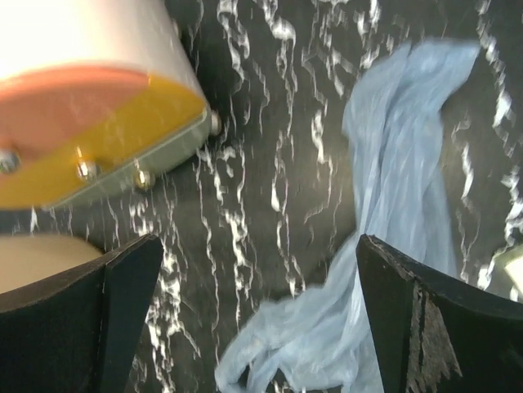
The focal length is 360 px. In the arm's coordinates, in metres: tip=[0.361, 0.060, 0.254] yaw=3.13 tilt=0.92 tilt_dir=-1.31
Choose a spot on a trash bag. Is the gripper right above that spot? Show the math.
Trash bag: pixel (402, 164)
Spot straight below the gripper: (340, 215)
Gap right in the picture ≈ 0.061 m
Gap up in the picture ≈ 0.047 m
Picture right, in the arm's axes = (cos(yaw), sin(yaw)) = (cos(3.13), sin(3.13)) = (-1.000, 0.012)
Picture up, in the arm's axes = (-sin(yaw), cos(yaw)) = (-0.012, -1.000)
Move = gap right × picture right + gap up × picture up = 0.061 × (-1.000, 0.012) + 0.047 × (-0.012, -1.000) = (-0.062, -0.046) m
New position = tip + move = (0.361, 0.060) + (-0.062, -0.046) = (0.299, 0.014) m
Length of the move = √((-0.062)² + (-0.046)²) = 0.077 m
Lined up (within 0.02 m)? 0.077 ≥ 0.02, so no
